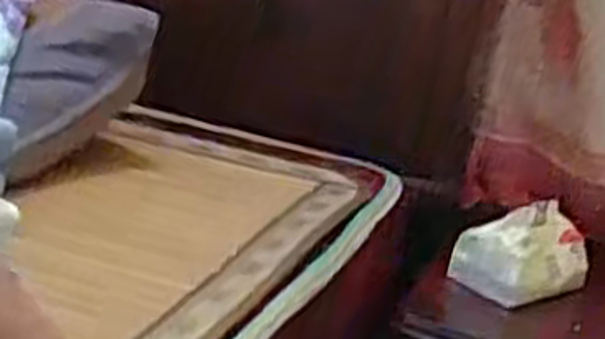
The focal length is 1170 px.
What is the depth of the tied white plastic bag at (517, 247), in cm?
128.5
